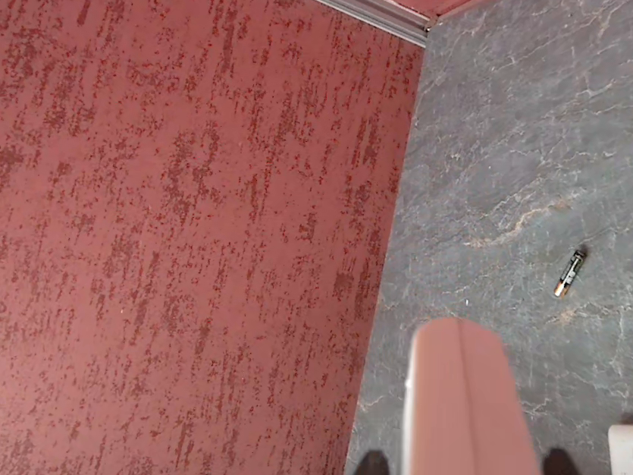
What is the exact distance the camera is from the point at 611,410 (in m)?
0.369

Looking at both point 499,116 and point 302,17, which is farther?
point 302,17

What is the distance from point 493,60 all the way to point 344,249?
0.376m

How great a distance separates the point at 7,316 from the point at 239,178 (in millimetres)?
299

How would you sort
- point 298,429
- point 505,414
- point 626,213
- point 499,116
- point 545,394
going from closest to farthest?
point 505,414
point 626,213
point 545,394
point 499,116
point 298,429

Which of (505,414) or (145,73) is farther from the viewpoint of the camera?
(145,73)

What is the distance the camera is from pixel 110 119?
74.2cm

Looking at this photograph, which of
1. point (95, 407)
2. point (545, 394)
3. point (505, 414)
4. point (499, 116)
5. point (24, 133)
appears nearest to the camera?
point (505, 414)

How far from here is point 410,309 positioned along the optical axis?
704mm

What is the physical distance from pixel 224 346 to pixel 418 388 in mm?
750

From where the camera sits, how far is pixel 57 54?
0.720 metres

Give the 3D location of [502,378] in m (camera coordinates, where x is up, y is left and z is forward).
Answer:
(-0.022, -0.031, 0.082)

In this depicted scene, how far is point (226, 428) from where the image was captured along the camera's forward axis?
0.824m

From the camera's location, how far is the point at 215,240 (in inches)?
31.23

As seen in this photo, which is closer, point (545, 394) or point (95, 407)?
point (545, 394)

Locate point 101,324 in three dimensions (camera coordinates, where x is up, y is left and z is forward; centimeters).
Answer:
(-9.9, 25.7, 76.5)

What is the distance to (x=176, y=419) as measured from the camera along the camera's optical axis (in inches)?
31.62

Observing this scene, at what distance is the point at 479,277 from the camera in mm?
561

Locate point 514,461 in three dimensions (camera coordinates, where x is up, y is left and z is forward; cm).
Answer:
(-2.9, -2.7, 6.9)

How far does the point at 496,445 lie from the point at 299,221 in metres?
0.756

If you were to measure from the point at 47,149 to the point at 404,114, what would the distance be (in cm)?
48.9

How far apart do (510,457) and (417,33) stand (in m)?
0.842

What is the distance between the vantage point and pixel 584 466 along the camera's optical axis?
1.271ft
